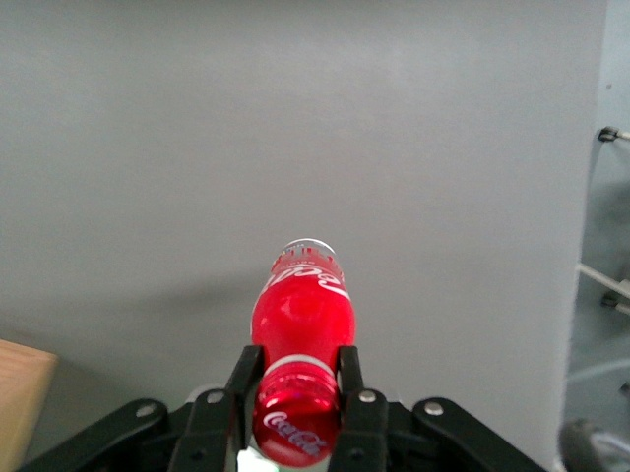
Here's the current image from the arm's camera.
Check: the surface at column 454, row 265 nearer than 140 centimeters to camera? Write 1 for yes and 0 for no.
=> 1
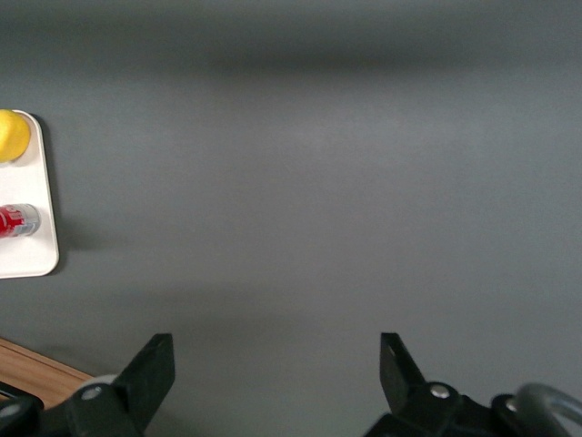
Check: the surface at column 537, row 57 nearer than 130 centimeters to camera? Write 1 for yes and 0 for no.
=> 1
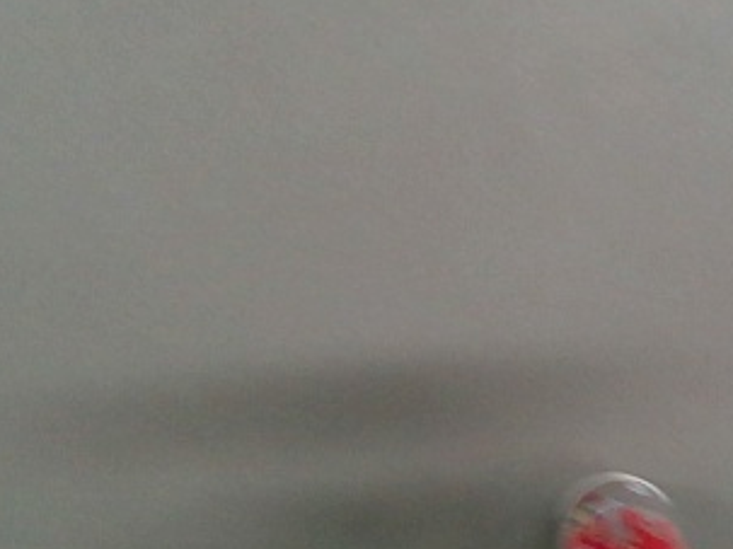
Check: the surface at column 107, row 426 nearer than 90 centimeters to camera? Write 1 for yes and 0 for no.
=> 1
